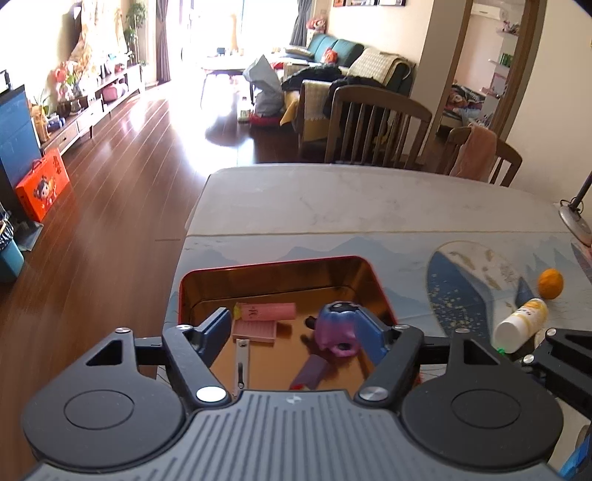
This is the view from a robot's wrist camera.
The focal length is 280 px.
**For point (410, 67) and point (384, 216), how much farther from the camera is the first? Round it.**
~4 feet

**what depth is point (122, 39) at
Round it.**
~8 feet

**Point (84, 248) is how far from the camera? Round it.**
~4 feet

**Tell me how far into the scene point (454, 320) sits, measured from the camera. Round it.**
~1 foot

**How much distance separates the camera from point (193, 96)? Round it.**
~10 feet

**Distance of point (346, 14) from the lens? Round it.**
~8 feet

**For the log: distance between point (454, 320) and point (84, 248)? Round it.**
~5 feet

